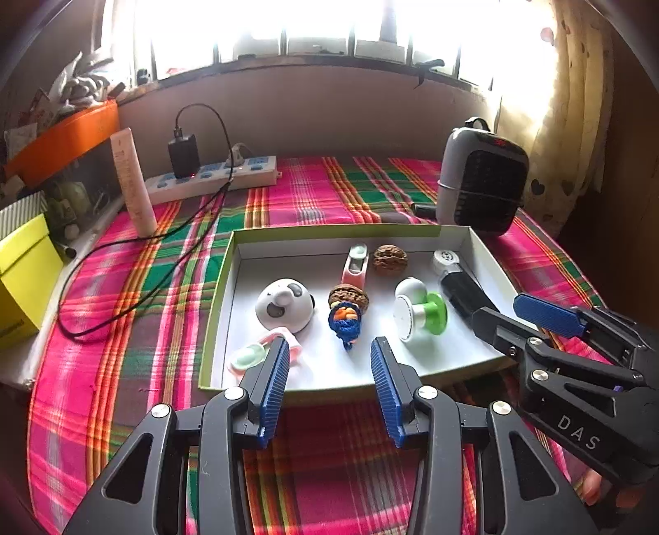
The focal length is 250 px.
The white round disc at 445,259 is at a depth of 22 cm.
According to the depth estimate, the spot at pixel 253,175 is 34 cm from the camera.
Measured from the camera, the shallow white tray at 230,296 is 20 cm away.
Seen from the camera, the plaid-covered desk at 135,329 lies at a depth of 18 cm.
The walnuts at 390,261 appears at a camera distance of 21 cm.
